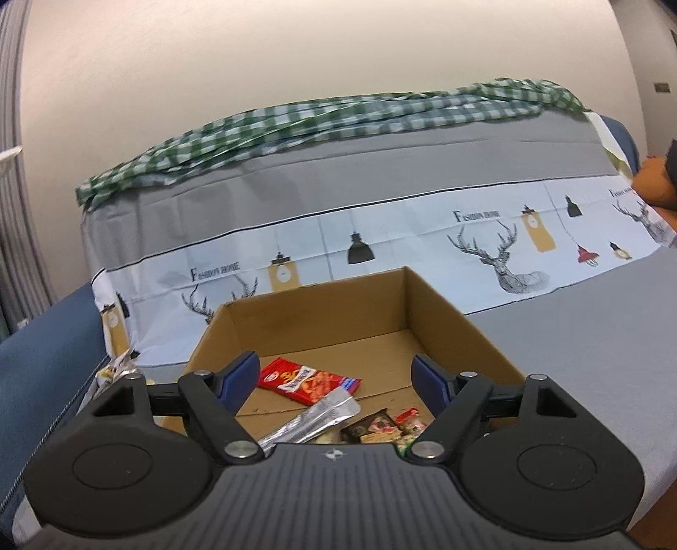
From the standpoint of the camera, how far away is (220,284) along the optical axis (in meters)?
0.669

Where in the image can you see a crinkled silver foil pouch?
(311, 419)

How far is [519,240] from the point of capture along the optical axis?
651 millimetres

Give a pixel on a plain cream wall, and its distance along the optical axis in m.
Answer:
(254, 54), 0.730 m

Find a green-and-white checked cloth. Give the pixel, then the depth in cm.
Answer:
(321, 118), 66.8 cm

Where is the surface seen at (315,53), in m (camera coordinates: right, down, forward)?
(-0.056, -0.677, 0.753)

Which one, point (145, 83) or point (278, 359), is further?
point (145, 83)

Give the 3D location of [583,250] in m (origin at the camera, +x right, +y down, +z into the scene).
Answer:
(0.619, -0.082, 0.603)

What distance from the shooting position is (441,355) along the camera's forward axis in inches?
14.28

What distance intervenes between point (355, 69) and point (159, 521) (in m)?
1.009

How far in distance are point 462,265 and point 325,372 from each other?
40.6 cm

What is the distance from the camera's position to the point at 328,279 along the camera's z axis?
669mm

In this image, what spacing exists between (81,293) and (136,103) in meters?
0.595

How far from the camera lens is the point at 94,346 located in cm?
50.7

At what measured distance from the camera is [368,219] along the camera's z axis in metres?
0.681

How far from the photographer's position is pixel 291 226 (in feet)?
2.219

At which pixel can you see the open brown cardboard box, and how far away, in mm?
[440,307], 347 mm

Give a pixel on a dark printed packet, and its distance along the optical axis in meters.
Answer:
[375,427], 0.287 meters

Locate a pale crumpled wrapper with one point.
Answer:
[118,366]

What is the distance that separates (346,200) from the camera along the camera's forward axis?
68.3 centimetres

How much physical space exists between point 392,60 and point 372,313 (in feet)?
2.620

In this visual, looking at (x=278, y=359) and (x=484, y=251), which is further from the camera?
(x=484, y=251)

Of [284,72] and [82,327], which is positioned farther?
[284,72]
